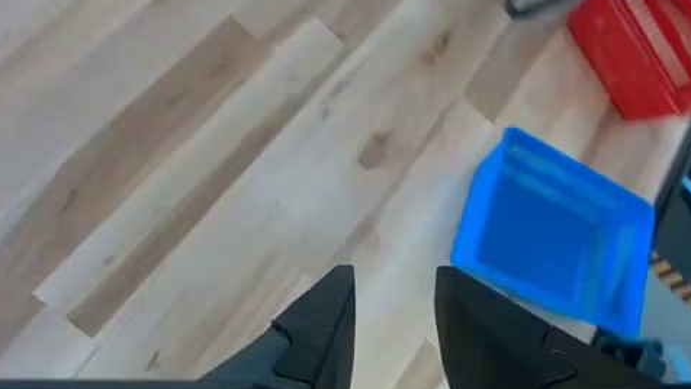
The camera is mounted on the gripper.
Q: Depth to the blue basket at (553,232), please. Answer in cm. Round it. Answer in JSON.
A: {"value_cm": 41}
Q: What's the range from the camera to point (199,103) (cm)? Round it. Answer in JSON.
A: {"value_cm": 34}
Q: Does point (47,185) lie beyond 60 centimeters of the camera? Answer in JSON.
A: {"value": false}
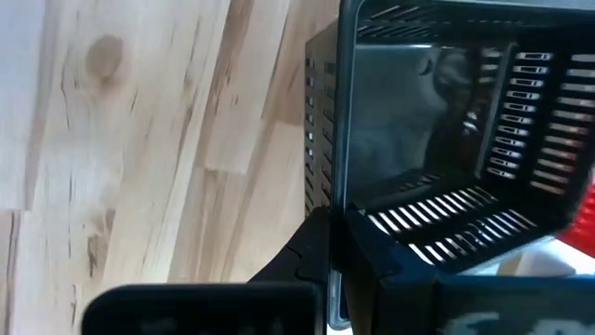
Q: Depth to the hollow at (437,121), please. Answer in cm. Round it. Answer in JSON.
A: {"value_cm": 22}
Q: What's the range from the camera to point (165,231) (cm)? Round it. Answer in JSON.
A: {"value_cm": 23}
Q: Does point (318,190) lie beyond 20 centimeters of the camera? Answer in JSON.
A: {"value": false}
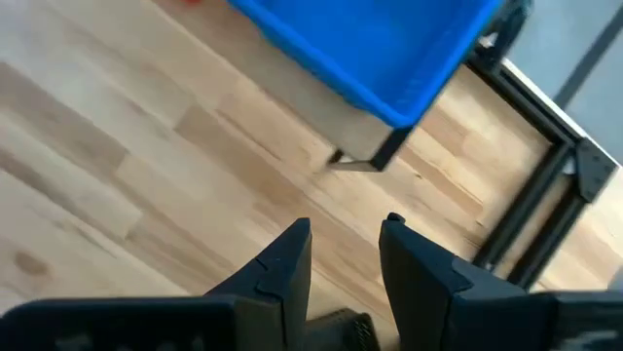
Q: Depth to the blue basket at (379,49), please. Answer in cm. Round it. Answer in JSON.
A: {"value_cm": 21}
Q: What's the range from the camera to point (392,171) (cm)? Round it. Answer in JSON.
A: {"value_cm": 38}
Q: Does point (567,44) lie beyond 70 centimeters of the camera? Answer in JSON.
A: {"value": false}
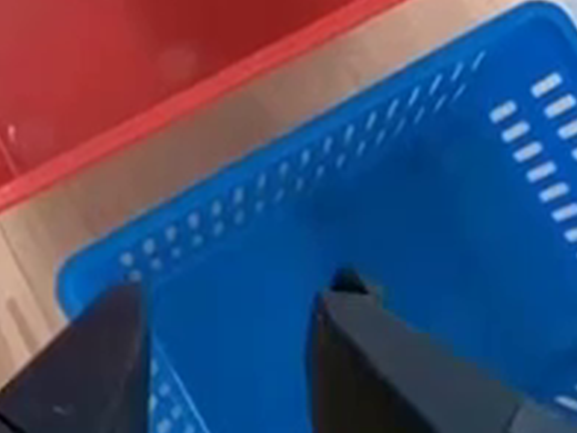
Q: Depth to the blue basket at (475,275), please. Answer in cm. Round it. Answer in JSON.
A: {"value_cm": 31}
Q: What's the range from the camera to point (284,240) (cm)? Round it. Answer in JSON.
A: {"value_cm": 30}
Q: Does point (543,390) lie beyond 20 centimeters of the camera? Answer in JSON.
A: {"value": true}
